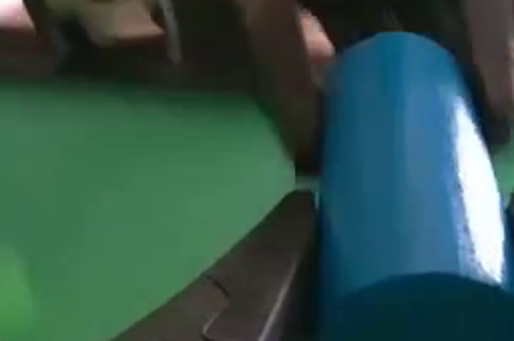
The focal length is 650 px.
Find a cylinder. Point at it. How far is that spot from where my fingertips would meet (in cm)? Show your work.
Where the fingertips would meet: pixel (419, 215), depth ~ 10.9 cm
Cylinder: pixel (426, 335), depth ~ 8.2 cm
Ahead = object depth - fingertip depth = 8.2 - 10.9 = -2.7 cm
Right of the fingertips ~ -0.2 cm
Down from the fingertips ~ 1.1 cm
Straight-line distance = sqrt(ahead**2 + right**2 + down**2) = sqrt((-2.7)**2 + (-0.2)**2 + 1.1**2) = 2.9 cm
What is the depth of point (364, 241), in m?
0.083
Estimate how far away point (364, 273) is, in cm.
7.9
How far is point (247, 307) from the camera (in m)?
0.066
